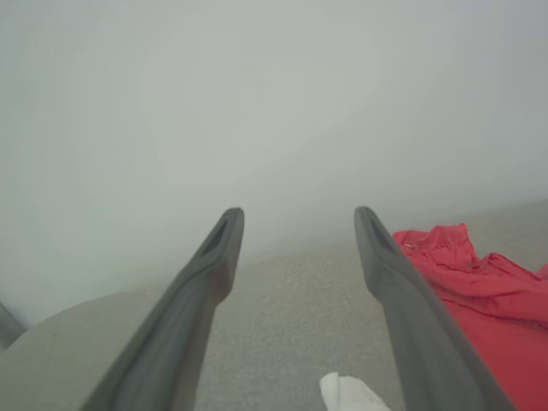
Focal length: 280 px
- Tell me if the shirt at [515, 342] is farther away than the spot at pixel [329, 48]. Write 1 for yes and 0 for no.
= 0
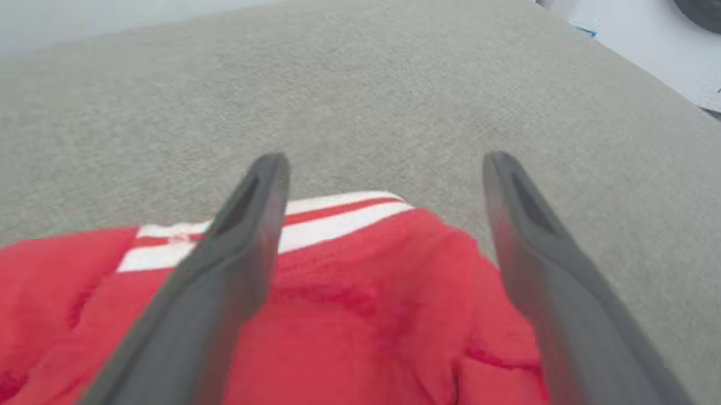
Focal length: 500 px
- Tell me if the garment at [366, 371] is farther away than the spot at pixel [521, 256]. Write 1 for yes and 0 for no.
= 1
